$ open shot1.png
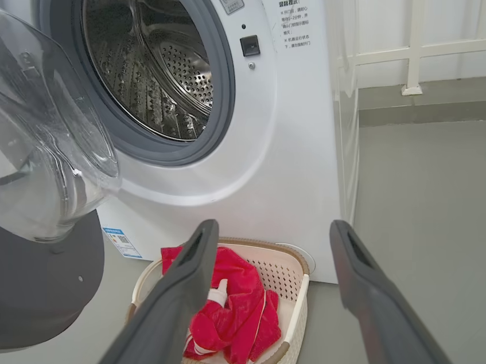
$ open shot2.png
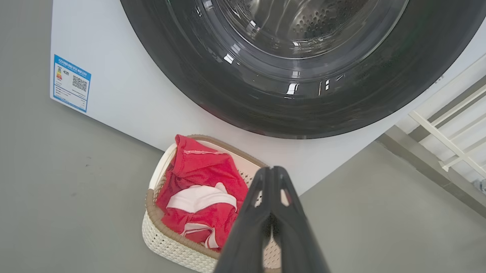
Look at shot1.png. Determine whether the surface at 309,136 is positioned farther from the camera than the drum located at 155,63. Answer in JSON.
{"estimate": false}

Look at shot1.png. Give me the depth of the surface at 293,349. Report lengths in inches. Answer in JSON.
{"estimate_in": 15.9}

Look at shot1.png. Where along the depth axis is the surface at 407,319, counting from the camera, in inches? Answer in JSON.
{"estimate_in": 2.5}

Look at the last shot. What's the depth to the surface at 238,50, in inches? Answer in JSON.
{"estimate_in": 17.5}

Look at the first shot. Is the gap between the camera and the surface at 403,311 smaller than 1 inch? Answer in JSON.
{"estimate": false}

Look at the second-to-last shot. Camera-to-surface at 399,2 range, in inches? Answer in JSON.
{"estimate_in": 42.3}

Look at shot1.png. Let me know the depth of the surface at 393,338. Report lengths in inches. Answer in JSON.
{"estimate_in": 2.3}

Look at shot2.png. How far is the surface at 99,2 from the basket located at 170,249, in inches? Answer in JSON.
{"estimate_in": 16.2}

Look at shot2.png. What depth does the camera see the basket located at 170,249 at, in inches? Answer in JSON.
{"estimate_in": 16.3}

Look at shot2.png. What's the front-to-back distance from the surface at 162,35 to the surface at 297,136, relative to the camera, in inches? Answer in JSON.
{"estimate_in": 2.7}

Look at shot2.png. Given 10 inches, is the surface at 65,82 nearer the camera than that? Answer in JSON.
{"estimate": false}

